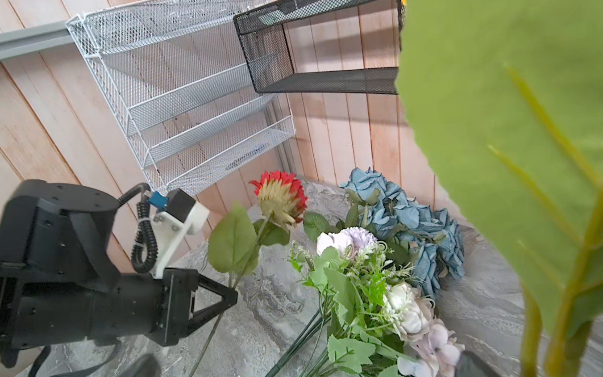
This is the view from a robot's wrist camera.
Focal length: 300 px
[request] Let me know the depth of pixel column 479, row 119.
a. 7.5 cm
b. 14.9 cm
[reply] a.
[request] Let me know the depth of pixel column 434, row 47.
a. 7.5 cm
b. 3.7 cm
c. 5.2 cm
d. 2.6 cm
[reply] a.
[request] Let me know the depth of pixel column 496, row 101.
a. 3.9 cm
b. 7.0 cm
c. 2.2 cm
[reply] b.
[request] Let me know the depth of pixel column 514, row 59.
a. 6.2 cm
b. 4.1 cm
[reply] a.
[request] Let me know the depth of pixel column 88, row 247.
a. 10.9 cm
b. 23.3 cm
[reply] b.
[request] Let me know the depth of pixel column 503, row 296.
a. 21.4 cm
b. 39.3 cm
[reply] b.
